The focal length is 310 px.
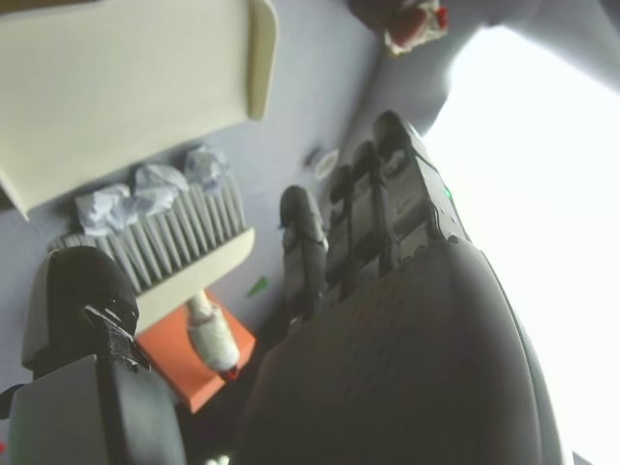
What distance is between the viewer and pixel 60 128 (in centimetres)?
16.5

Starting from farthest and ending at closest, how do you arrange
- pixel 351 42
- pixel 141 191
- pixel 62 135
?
1. pixel 351 42
2. pixel 141 191
3. pixel 62 135

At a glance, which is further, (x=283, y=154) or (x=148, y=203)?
(x=283, y=154)

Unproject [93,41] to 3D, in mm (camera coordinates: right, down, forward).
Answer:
(-114, -97, 149)

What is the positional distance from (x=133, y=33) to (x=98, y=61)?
0.075 ft

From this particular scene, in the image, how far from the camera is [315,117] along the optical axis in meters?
0.356

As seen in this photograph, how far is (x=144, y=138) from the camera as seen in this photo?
0.210 m

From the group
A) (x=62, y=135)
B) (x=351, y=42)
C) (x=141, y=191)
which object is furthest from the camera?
(x=351, y=42)

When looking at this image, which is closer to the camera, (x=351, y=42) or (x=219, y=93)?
(x=219, y=93)

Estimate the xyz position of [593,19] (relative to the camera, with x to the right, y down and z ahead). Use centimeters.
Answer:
(21.4, -17.9, 24.5)

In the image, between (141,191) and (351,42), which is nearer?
(141,191)

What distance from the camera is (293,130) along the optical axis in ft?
1.111

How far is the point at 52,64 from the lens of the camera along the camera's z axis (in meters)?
0.143

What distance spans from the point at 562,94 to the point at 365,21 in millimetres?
199

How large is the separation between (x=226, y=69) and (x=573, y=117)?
12.86 inches

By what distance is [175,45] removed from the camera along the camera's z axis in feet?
0.597

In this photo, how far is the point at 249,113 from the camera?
269mm

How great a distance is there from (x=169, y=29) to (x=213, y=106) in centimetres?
6.5

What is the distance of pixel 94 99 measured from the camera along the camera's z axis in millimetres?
168

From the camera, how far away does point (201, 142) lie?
25.3cm

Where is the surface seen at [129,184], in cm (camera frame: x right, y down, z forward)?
(-14.2, -4.1, 22.4)

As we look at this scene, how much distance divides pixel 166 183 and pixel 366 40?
0.247m

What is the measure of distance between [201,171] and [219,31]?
0.325 feet
